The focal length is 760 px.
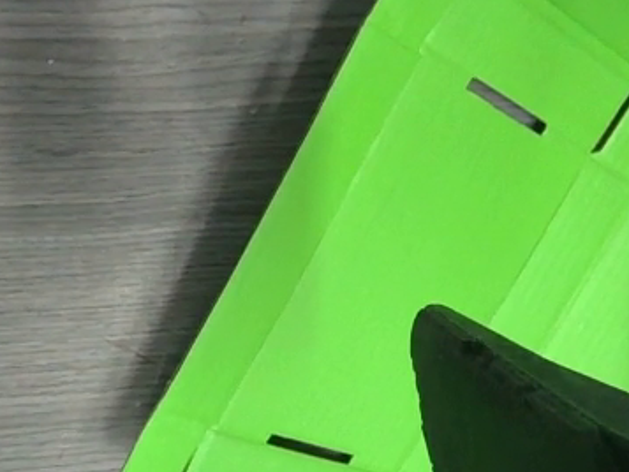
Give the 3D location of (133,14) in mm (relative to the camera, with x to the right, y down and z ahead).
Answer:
(-49, -60, 200)

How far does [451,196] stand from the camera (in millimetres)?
236

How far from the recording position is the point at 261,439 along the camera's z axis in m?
0.24

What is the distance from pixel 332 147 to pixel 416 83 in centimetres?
3.0

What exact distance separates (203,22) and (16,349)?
109 millimetres

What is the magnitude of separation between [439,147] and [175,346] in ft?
0.32

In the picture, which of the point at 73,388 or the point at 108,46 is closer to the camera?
the point at 108,46

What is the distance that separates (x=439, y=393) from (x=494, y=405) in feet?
0.08

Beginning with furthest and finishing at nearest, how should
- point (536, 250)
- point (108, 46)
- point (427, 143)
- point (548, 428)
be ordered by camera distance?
point (536, 250)
point (427, 143)
point (108, 46)
point (548, 428)

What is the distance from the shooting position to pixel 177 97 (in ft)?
0.69

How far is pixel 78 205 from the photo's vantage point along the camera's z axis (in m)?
0.21

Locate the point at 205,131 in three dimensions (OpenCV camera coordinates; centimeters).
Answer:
(-3.2, -3.0, 21.6)

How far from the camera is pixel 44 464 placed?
229mm

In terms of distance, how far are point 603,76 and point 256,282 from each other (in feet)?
0.41

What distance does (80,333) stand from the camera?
221mm

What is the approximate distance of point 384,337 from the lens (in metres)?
0.24

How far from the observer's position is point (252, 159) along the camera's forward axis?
0.731ft

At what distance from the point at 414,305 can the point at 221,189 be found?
0.07 metres

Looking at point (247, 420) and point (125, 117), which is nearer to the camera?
point (125, 117)

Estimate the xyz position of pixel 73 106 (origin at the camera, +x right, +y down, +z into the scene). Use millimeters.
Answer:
(-66, -36, 201)

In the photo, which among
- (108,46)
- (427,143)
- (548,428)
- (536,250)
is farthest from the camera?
(536,250)

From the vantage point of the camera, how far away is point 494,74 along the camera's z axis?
0.23m
